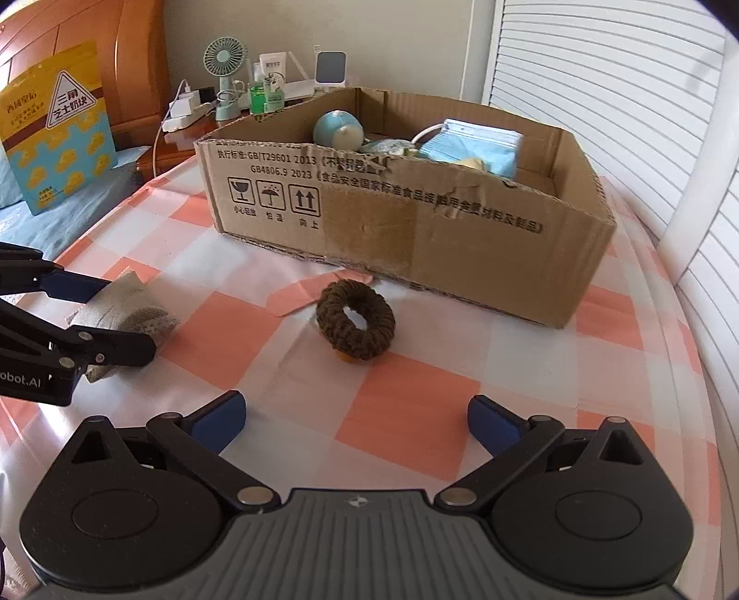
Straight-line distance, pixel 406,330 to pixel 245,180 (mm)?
Straight line: 134mm.
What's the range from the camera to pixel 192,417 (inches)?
Pixel 192,417 sits about 4in away.
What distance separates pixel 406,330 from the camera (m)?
0.19m or so.
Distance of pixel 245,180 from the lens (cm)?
Roughly 20cm.
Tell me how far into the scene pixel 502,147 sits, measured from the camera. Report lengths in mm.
It's 232mm away.
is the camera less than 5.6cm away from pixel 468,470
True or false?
false
